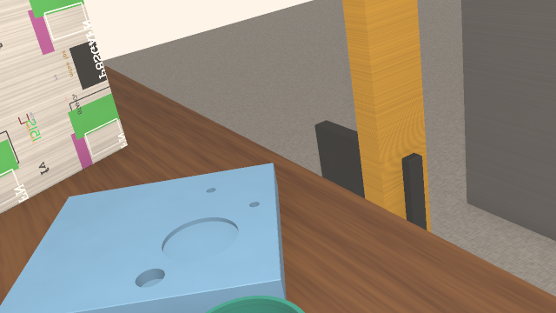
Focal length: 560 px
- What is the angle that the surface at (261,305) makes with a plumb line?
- 0°
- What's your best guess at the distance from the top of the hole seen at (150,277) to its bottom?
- 0.8 centimetres
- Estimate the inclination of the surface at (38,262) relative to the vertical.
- 90°
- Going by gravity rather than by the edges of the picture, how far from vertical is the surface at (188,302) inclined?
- 0°
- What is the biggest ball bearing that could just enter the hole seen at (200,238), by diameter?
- 5.4 centimetres
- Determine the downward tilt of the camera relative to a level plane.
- 25°
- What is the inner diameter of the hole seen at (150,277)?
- 1.9 centimetres
